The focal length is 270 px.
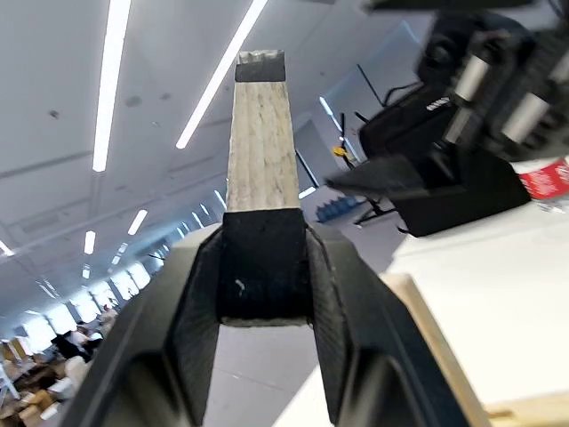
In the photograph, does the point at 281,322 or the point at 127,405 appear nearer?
the point at 127,405

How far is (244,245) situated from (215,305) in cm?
2.1

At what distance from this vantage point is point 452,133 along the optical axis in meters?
0.17

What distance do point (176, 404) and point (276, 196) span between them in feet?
0.22

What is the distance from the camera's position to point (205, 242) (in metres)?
0.08

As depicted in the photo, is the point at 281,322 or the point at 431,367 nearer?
the point at 431,367

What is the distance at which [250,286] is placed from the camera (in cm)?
8.4

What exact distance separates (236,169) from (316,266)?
2.12 inches

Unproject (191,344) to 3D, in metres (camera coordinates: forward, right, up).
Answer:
(0.063, -0.021, -0.028)

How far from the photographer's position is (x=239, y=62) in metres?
0.14

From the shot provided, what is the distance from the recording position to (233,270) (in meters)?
0.09

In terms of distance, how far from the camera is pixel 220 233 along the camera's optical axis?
0.09 m

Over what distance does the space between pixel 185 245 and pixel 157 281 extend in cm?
1.4

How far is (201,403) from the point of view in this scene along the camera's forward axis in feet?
0.23

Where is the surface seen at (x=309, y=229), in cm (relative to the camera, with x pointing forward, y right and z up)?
(9.1, 0.9, -0.1)

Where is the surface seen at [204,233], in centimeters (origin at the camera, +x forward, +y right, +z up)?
(8.5, -2.5, -0.3)

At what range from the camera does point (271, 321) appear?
81 mm

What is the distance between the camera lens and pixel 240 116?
0.12 meters

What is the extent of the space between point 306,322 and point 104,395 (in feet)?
0.17

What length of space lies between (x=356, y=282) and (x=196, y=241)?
0.04 meters
